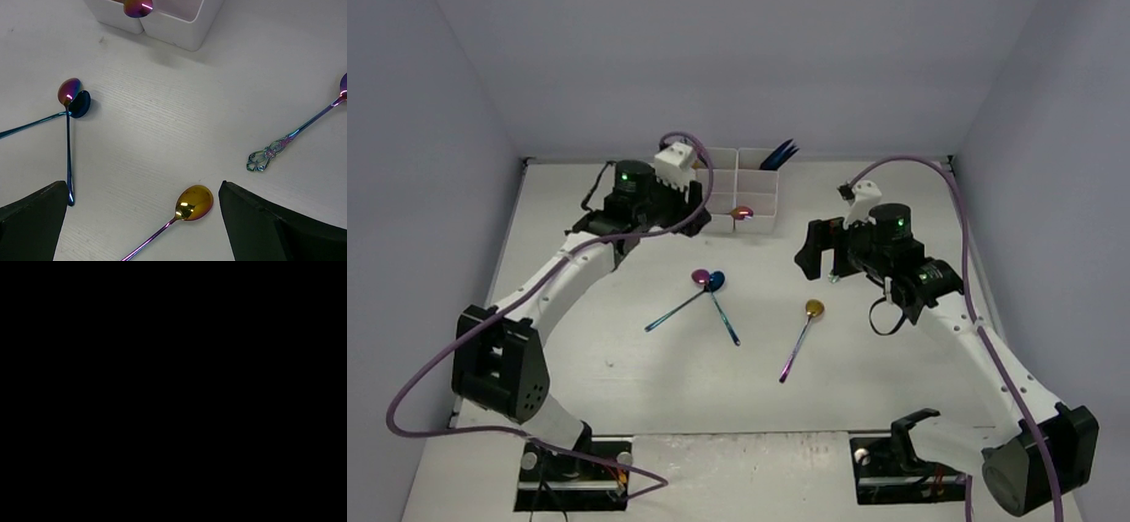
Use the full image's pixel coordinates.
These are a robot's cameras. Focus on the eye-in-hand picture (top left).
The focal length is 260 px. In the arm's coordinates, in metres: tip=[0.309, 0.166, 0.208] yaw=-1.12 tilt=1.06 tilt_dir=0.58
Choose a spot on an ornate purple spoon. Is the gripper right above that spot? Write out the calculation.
Ornate purple spoon: pixel (317, 118)
Spot straight below the gripper: (179, 193)
Gap right in the image ≈ 0.172 m
Gap up in the image ≈ 0.088 m
Image right, in the arm's axes = (cos(yaw), sin(yaw)) = (cos(-1.12), sin(-1.12)) = (0.436, -0.900)
Image up, in the arm's axes = (-sin(yaw), cos(yaw)) = (0.900, 0.436)
Move = gap right · image right + gap up · image up = 0.172 · (0.436, -0.900) + 0.088 · (0.900, 0.436) = (0.154, -0.116) m
Goal = tip + move = (0.309, 0.166) + (0.154, -0.116) = (0.463, 0.050) m
Distance to move = √(0.154² + (-0.116)²) = 0.193 m
Lined up (within 0.02 m)? 0.193 ≥ 0.02, so no
